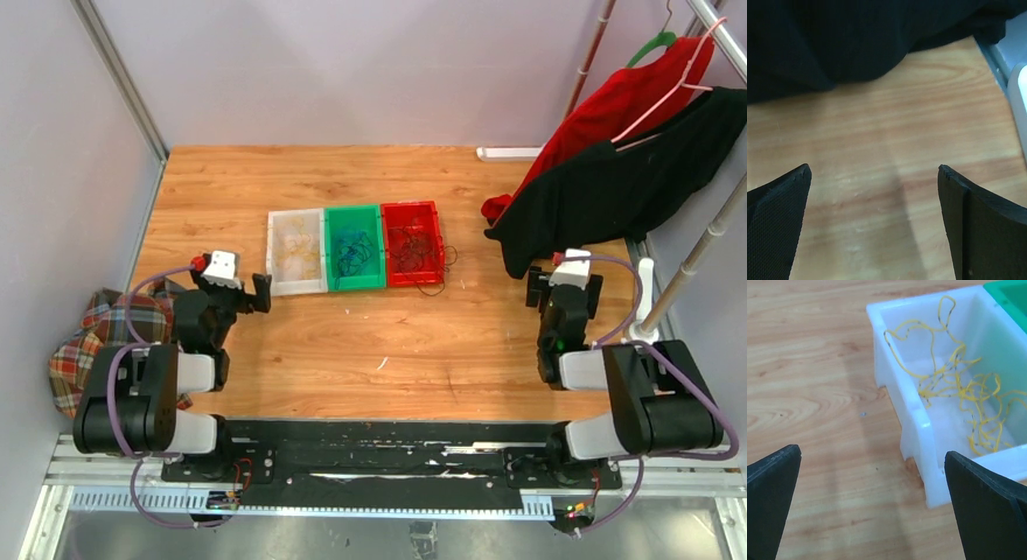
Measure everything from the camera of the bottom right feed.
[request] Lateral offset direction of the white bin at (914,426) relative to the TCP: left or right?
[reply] Right.
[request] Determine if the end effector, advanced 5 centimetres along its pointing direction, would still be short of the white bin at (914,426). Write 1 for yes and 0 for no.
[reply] 0
